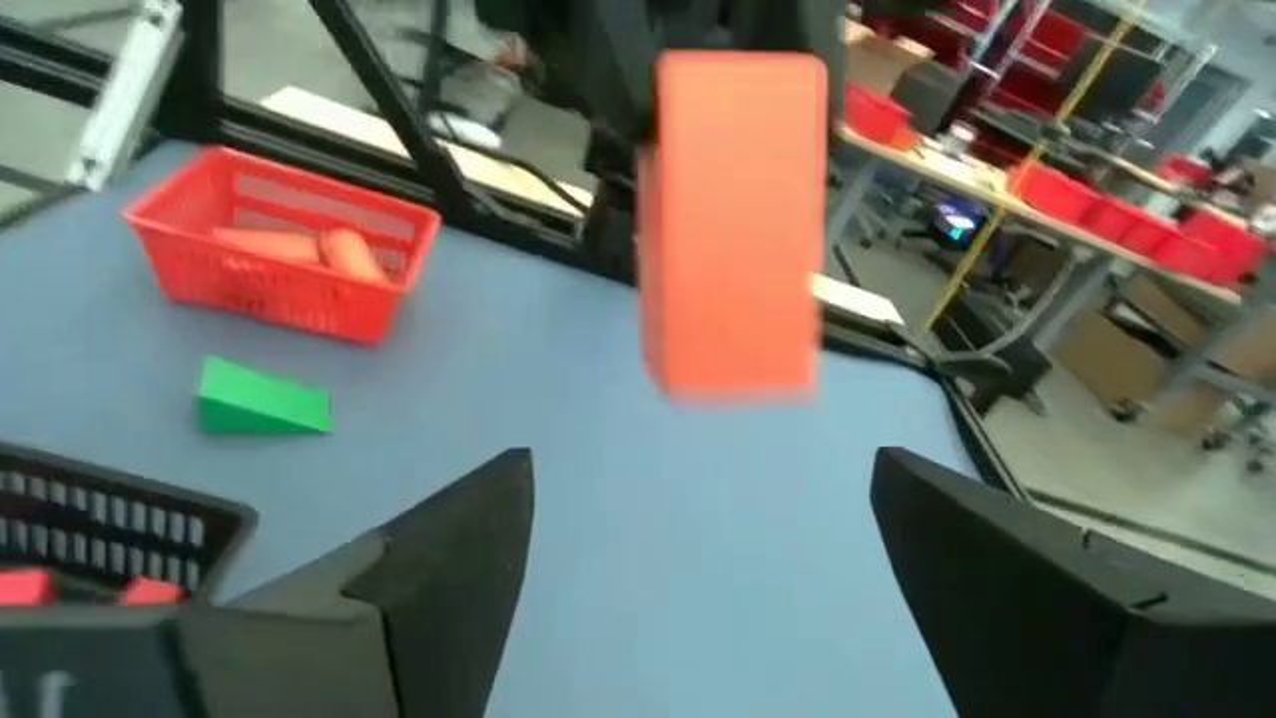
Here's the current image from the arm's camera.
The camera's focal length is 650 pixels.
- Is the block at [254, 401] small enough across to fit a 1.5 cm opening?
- no
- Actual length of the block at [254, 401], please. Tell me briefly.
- The object referred to as the block at [254, 401] is roughly 6.4 cm long.
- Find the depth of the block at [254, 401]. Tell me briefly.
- The estimated depth of the block at [254, 401] from the camera is 32.5 cm.
